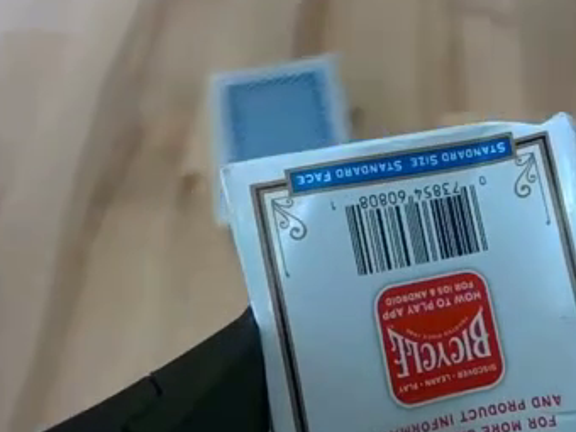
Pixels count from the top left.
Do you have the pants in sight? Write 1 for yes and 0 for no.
0
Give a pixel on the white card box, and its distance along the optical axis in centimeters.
(432, 344), 9 cm
